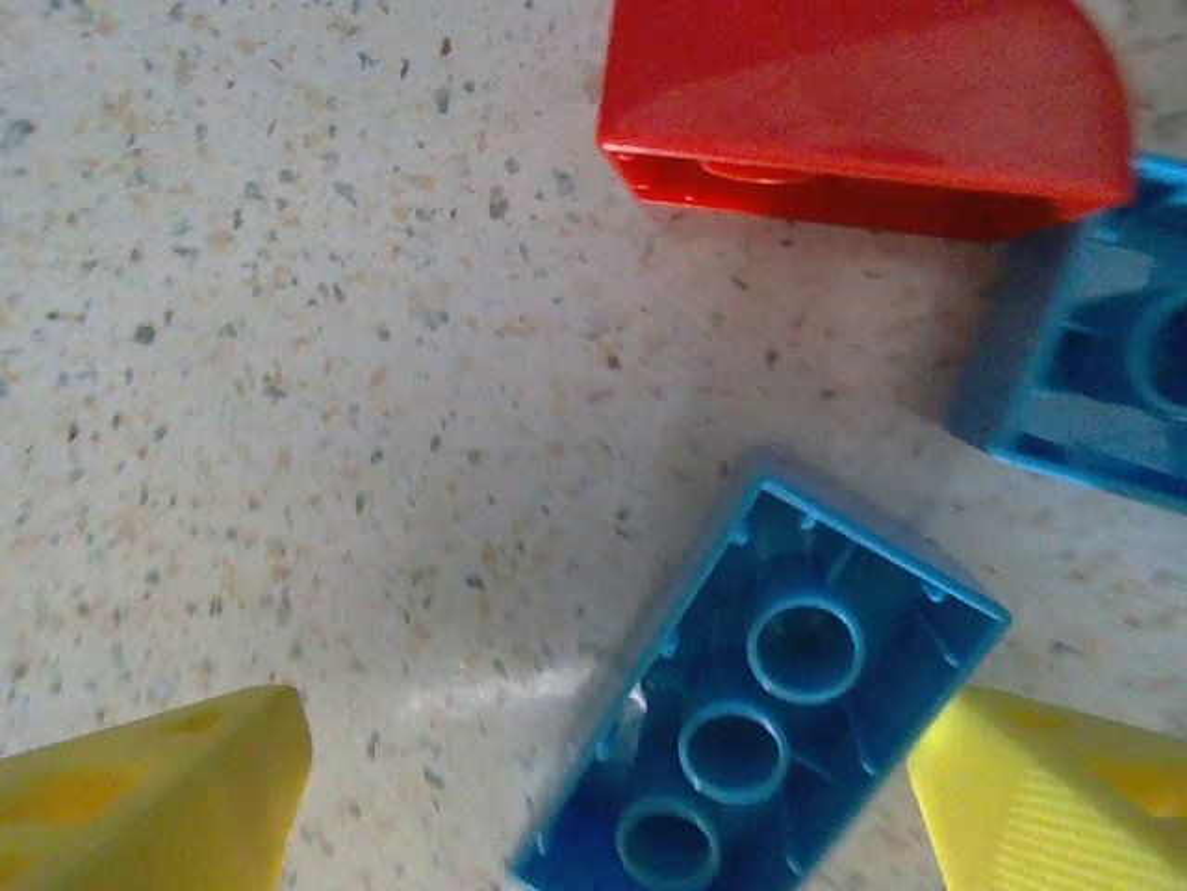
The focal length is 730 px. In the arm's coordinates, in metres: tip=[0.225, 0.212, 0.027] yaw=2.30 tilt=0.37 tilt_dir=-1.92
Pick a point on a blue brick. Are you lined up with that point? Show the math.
Blue brick: at (813, 632)
Spot straight below the gripper: (628, 662)
Offset right in the image ≈ 0.026 m
Offset up in the image ≈ 0.011 m
Image right, in the arm's axes = (cos(yaw), sin(yaw)) = (cos(2.30), sin(2.30)) = (-0.666, 0.746)
Image up, in the arm's axes = (-sin(yaw), cos(yaw)) = (-0.746, -0.666)
Move = offset right × image right + offset up × image up = 0.026 × (-0.666, 0.746) + 0.011 × (-0.746, -0.666) = (-0.026, 0.012) m
Target = tip + move = (0.225, 0.212) + (-0.026, 0.012) = (0.199, 0.224) m
Distance to move = √((-0.026)² + 0.012²) = 0.029 m
Lined up (within 0.02 m)? 0.029 ≥ 0.02, so no
